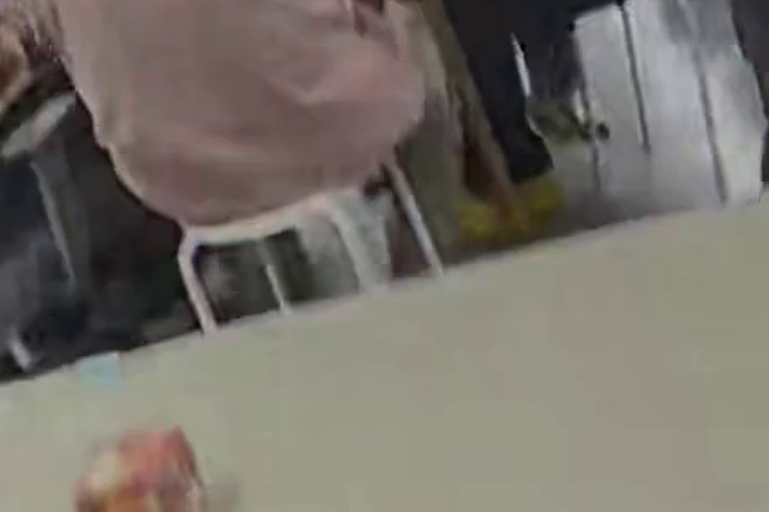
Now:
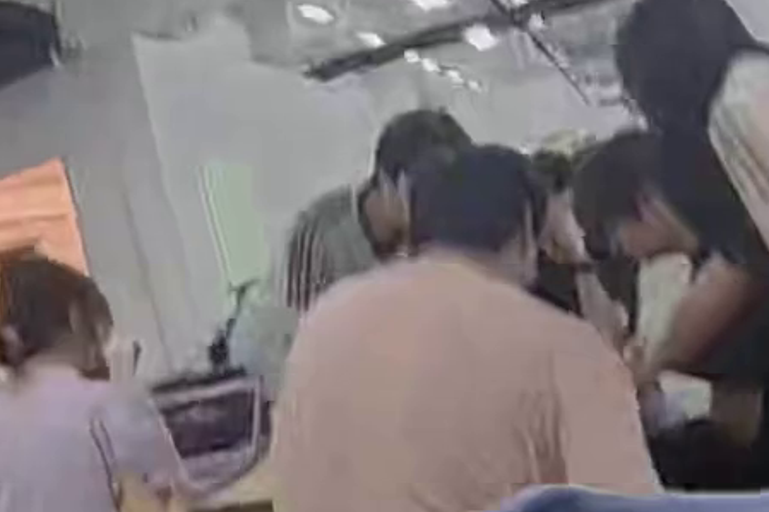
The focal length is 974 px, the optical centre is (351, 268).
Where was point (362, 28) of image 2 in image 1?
out of view
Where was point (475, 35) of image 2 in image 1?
out of view
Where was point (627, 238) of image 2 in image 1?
out of view
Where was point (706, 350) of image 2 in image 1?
out of view
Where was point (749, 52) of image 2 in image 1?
out of view
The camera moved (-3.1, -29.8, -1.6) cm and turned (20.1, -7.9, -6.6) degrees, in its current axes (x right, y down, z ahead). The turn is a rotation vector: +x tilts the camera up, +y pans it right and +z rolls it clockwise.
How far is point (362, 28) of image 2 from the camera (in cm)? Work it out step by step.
Same point in image 1: out of view, so can't triangulate
Estimated depth ≈ 659.3 cm
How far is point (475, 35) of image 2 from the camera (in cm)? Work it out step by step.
Same point in image 1: out of view, so can't triangulate
Estimated depth ≈ 664.8 cm
